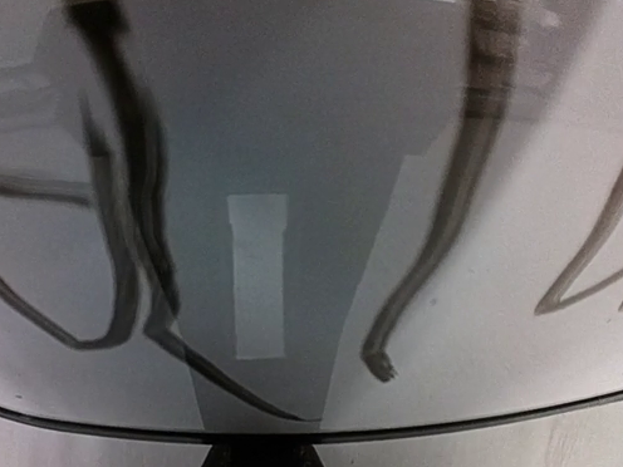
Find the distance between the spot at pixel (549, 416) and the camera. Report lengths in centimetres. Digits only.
10.8
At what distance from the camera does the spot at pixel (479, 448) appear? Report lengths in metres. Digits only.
0.103
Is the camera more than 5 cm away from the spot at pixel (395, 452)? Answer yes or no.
yes
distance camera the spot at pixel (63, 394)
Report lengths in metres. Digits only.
0.079
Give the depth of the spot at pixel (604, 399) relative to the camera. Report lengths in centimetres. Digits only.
11.0
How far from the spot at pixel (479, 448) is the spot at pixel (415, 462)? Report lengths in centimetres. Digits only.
2.0
